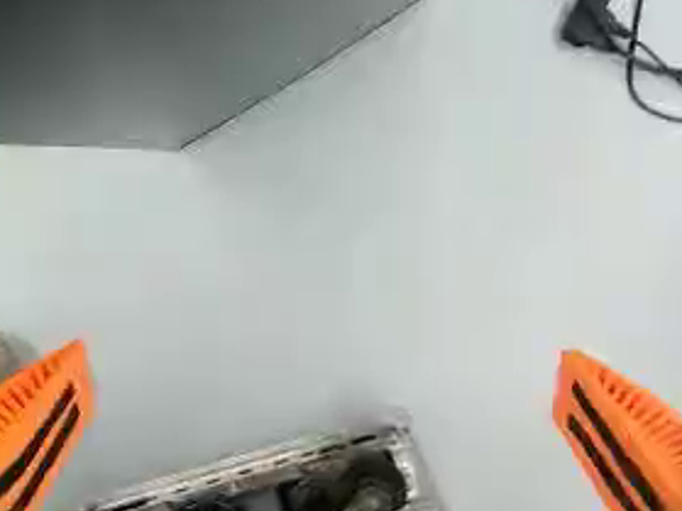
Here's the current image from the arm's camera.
How far does the camera sit from pixel (x=382, y=360)? Give it in mm. Return JSON.
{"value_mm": 959}
camera to pixel (x=199, y=211) distance pls
Give it in mm. Return JSON.
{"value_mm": 880}
the depth at pixel (x=160, y=345)? Give it in mm. Return JSON.
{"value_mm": 914}
How far is pixel (x=145, y=253) from where the picture was taken? Give it in mm. Return JSON.
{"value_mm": 883}
Say whether pixel (x=470, y=201) is located less than 2000 millimeters from the camera that shot this. Return JSON.
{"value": true}
Give an estimate of the distance between pixel (x=160, y=345) and pixel (x=607, y=169). Give it in mm. Return JSON.
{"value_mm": 768}
How far is pixel (x=673, y=343) from me, looking through this camera? Give it in mm. Return JSON.
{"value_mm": 1013}
